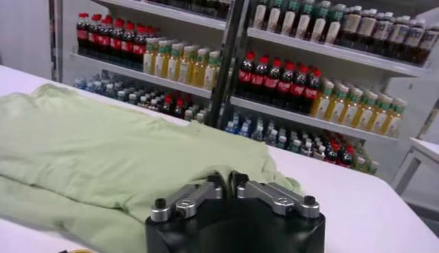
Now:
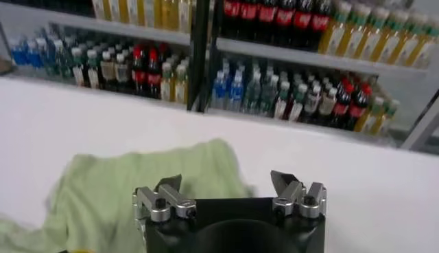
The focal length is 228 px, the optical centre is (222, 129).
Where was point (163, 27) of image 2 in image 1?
[191, 83]
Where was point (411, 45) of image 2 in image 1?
[382, 118]
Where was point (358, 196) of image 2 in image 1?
[302, 177]
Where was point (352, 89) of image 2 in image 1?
[339, 149]
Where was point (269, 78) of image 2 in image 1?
[270, 131]
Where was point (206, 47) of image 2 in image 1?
[221, 103]
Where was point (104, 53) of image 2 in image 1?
[142, 97]
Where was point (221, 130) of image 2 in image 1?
[229, 138]
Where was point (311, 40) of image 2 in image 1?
[303, 105]
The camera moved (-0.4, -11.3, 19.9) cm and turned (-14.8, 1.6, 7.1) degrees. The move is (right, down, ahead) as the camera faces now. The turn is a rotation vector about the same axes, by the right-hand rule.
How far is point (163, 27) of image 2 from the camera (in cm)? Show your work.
Same point in image 1: (191, 83)
Lens distortion: small
Corrected for the turn = (191, 83) rotated by (14.8, -1.6, -7.1) degrees = (172, 22)
Disparity in x = 172 − 163 = 9 px, too small to triangulate
Depth by eye ≈ 96.7 cm
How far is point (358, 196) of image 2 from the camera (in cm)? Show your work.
Same point in image 1: (302, 177)
Lens distortion: small
Corrected for the turn = (302, 177) rotated by (14.8, -1.6, -7.1) degrees = (295, 108)
Disparity in y = 108 − 196 = -88 px
Pixels from centre = 108 − 129 = -21 px
Depth = (focal length × move down − pixels from centre × move ahead) / disparity = (228 × (-11.3) − (-21) × 19.9) / (-88) = (-2576.4 − (-417.9)) / (-88) = -2158.5 / (-88) = 24.5 cm
